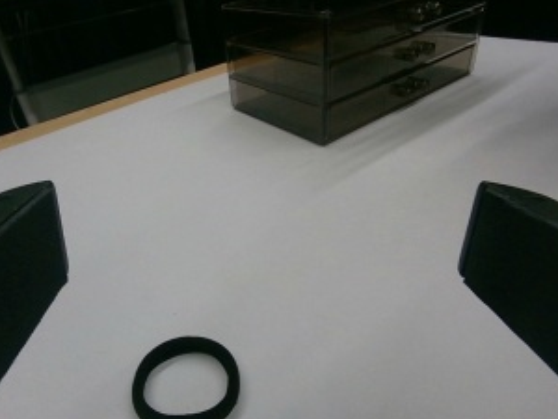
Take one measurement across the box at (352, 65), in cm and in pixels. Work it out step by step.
Real span ≈ 26.4 cm
Edge pixels: (227, 65), (471, 65)
Apparent span = 471 − 227 = 244 px
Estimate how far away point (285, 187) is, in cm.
30.2
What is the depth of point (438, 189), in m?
0.28
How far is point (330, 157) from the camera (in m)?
0.33
